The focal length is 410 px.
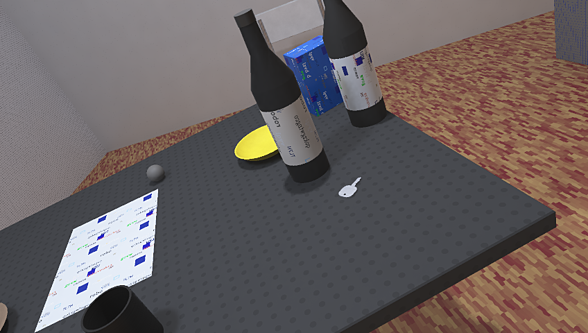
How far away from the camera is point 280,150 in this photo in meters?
0.715

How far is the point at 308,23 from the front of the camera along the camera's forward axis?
2.491 meters

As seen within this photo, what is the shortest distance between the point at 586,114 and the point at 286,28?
5.457ft

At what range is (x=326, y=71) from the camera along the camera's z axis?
90.4cm

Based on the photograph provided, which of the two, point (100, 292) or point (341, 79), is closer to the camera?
point (100, 292)

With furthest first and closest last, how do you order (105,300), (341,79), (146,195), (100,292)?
(146,195) > (341,79) > (100,292) > (105,300)

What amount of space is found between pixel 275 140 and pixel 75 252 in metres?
0.486

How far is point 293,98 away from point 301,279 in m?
0.283

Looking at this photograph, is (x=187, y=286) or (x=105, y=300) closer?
(x=105, y=300)

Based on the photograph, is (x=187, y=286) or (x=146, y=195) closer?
(x=187, y=286)

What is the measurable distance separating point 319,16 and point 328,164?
1939mm

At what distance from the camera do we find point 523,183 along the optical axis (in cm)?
176.5

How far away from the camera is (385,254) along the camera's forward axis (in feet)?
1.749

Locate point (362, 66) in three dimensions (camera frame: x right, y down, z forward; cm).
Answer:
(12.5, -18.3, 75.3)

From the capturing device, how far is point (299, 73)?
88.7 centimetres

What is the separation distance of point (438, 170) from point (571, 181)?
4.566ft

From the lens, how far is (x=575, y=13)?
2216 mm

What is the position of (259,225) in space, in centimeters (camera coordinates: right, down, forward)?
(-5.7, 9.8, 68.4)

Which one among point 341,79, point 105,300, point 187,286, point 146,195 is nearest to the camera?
point 105,300

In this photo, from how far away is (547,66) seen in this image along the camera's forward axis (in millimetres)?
2439

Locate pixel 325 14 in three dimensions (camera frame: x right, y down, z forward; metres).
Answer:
(0.056, -0.270, 0.730)

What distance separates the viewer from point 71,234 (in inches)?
35.81

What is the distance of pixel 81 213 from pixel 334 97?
661 mm
